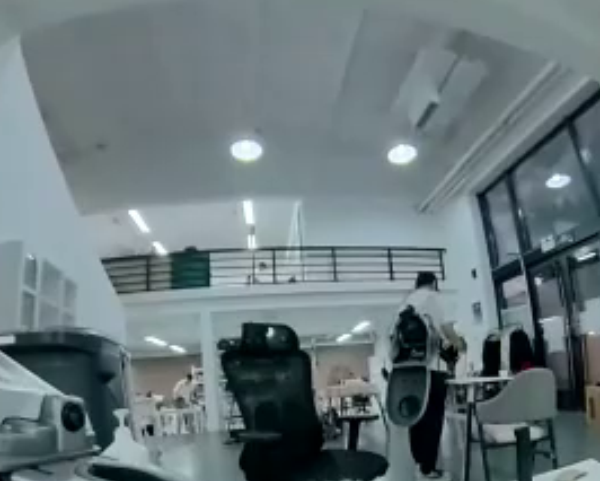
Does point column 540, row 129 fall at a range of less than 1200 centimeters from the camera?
yes
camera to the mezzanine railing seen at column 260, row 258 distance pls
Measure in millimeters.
6659 millimeters
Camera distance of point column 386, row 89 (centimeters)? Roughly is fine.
542 centimeters
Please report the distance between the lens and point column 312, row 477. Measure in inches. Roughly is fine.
40 inches
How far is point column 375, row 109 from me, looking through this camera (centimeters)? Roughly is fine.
578 centimeters
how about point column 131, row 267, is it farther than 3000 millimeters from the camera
yes
